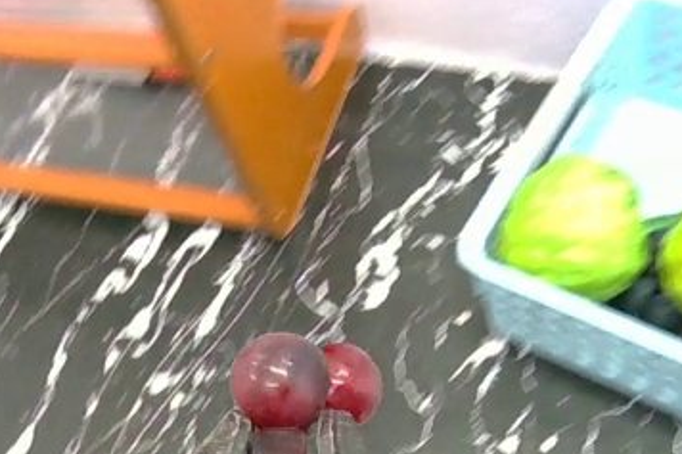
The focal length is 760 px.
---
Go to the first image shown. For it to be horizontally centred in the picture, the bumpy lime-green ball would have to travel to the left.
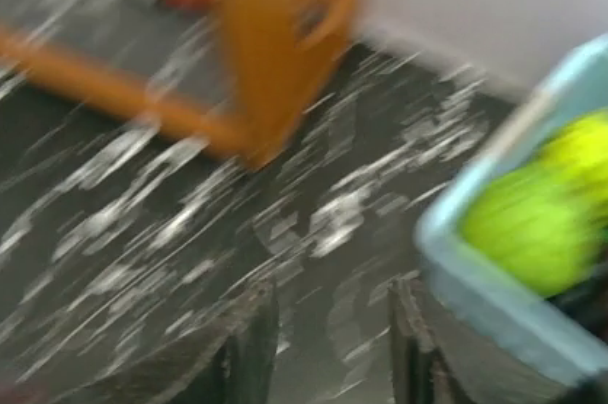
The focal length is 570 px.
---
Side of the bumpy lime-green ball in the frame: right.
